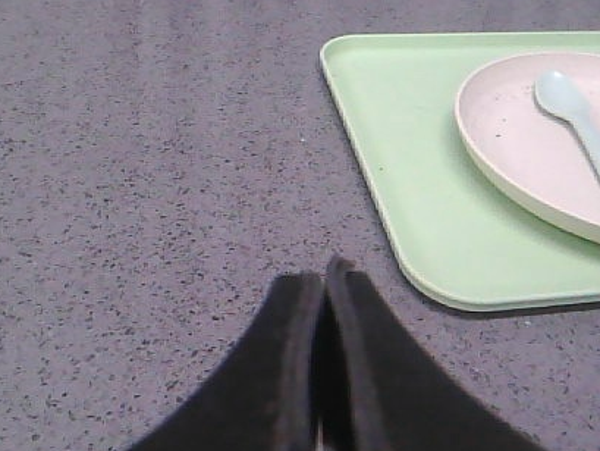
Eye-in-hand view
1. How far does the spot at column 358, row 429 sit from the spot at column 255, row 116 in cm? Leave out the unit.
39.3
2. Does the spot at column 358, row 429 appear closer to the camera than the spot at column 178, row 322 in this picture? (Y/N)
Y
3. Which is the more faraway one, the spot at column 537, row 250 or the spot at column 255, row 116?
spot at column 255, row 116
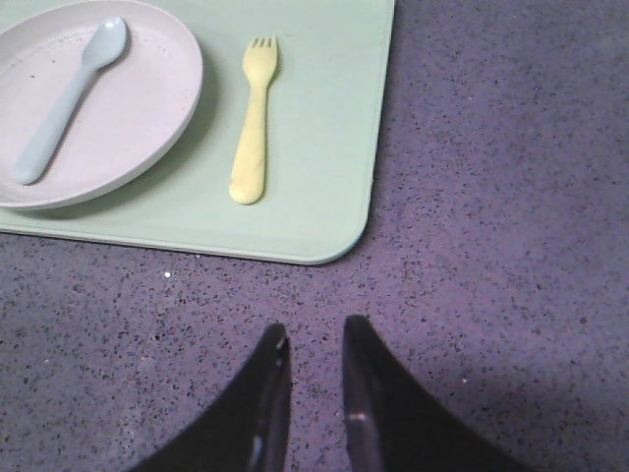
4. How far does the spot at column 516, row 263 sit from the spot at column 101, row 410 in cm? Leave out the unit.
24.4
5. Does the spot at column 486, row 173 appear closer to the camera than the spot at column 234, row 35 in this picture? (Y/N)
Y
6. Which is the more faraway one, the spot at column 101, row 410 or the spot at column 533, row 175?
spot at column 533, row 175
